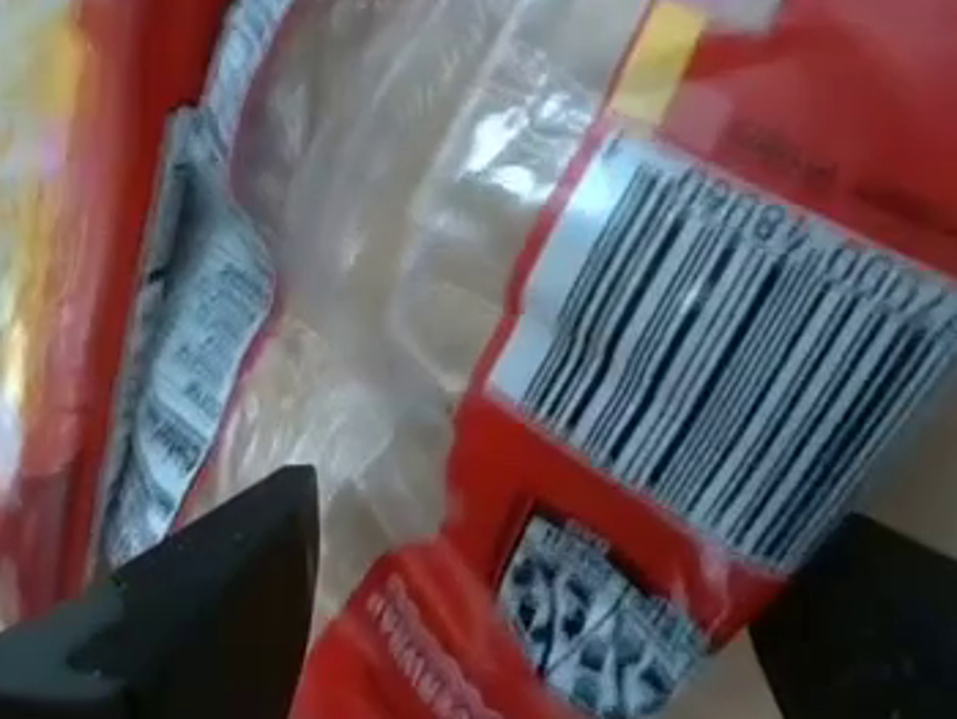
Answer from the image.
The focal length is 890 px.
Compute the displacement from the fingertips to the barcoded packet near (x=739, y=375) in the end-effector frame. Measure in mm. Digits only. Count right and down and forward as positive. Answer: 13, -28, -28
